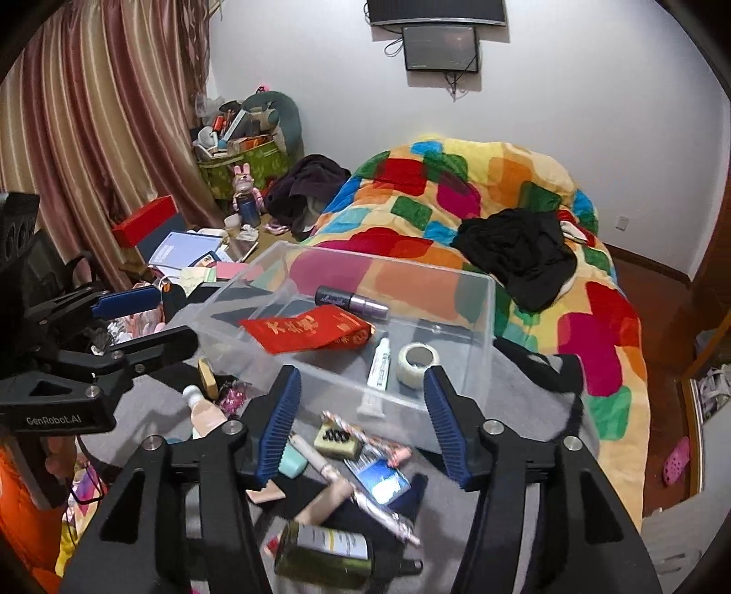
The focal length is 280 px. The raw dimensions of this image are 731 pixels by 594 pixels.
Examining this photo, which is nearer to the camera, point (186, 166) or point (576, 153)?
point (576, 153)

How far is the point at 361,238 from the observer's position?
0.555 meters

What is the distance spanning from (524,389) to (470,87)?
160.0cm

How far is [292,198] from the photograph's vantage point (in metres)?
0.963

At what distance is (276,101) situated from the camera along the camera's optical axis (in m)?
1.457

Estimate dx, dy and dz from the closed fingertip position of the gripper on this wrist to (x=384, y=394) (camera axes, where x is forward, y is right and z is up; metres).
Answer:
(0.042, 0.015, -0.021)

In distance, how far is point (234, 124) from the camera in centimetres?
146.5

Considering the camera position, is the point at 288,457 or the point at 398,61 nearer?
the point at 288,457

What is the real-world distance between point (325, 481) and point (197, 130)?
227.3 cm

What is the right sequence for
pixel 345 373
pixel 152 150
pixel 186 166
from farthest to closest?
pixel 186 166 > pixel 152 150 > pixel 345 373

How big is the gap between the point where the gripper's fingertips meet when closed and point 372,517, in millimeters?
118

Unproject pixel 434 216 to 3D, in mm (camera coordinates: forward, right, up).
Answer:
(708, 202, 231)

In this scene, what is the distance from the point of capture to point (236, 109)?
149.8cm

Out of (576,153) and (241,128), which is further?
(241,128)

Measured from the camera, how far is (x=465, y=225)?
25.84 inches

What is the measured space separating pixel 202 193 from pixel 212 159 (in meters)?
0.254

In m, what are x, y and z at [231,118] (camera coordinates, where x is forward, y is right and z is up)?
(1.502, -0.882, 1.282)

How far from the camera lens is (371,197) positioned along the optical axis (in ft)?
2.428

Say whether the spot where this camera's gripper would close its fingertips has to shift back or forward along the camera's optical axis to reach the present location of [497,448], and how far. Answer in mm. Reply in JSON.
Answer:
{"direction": "back", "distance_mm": 65}

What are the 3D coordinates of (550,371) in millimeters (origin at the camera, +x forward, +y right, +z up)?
(232, 194, -69)

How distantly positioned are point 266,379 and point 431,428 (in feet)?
0.467

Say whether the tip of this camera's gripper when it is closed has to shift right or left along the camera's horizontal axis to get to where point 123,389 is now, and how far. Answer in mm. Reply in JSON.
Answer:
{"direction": "left", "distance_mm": 108}

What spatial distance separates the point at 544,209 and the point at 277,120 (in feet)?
5.390

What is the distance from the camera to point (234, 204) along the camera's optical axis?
1.141m

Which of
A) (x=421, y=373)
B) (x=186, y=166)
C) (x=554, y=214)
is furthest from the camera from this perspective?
(x=186, y=166)

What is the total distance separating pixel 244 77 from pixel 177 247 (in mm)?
1582

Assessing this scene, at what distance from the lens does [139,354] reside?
0.103 metres
